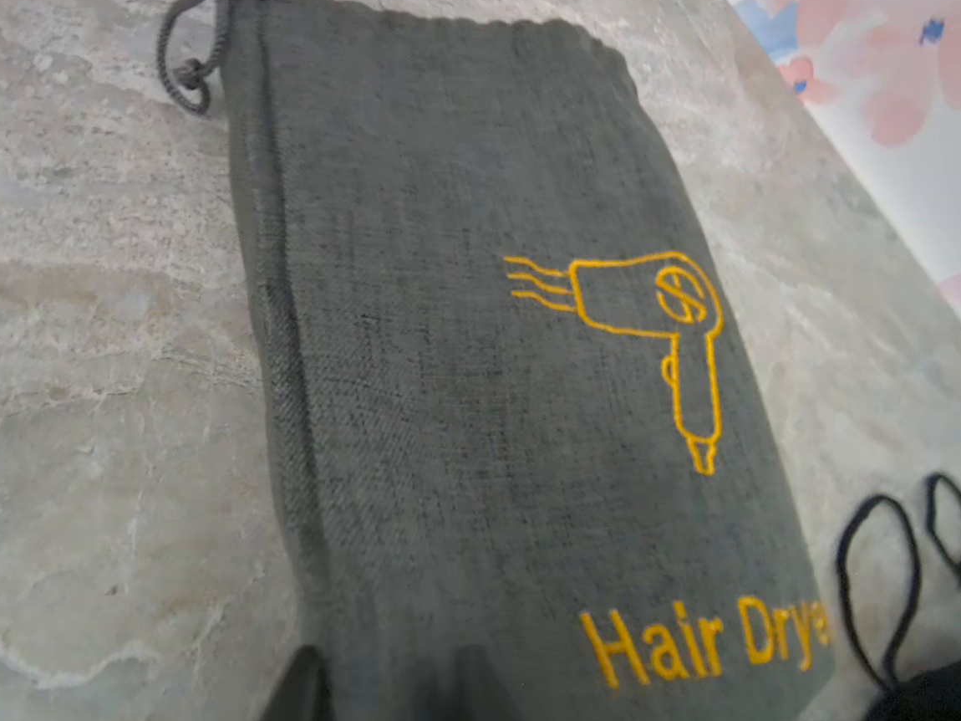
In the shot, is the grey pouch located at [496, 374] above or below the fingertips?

Above.

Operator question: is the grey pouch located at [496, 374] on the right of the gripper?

Yes.

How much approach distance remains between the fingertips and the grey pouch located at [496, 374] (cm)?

6.7 cm.

